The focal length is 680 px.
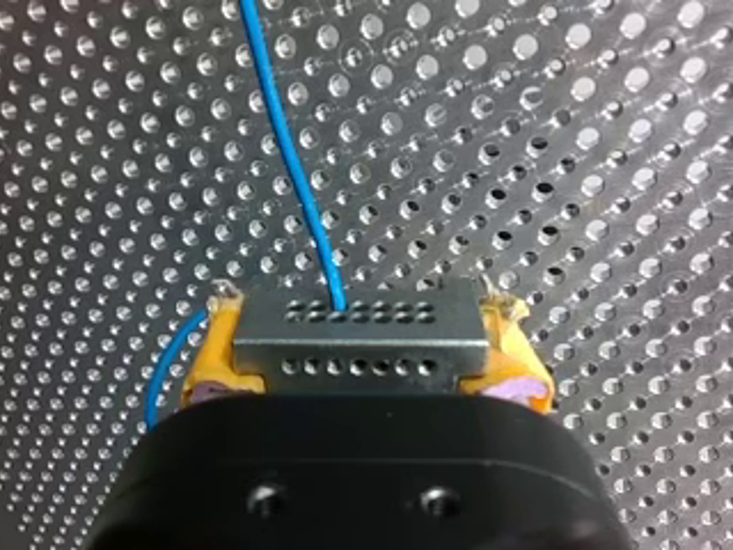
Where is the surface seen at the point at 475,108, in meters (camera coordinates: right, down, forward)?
(0.046, -0.071, 0.293)

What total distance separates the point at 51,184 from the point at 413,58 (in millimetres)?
211

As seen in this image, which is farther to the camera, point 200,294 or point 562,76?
point 200,294

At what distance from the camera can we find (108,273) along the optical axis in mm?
388

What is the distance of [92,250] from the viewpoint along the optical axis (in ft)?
1.26

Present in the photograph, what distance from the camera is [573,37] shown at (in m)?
0.27

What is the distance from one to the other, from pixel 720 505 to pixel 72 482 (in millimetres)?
408

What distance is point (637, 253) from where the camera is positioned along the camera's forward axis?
30.0 cm

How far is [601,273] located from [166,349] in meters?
0.24

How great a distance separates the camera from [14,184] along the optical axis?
14.95 inches

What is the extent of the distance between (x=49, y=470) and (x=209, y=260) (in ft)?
0.77

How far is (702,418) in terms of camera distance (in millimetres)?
328

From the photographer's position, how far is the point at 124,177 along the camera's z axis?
1.167 feet

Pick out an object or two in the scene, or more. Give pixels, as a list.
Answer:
- blue cable (292,161)
- connector (356,333)

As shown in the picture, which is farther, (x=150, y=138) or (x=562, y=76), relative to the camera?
(x=150, y=138)

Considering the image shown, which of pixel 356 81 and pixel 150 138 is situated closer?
pixel 356 81

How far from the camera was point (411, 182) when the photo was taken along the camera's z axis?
314 mm

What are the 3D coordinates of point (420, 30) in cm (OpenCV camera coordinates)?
(2.2, -10.0, 28.5)
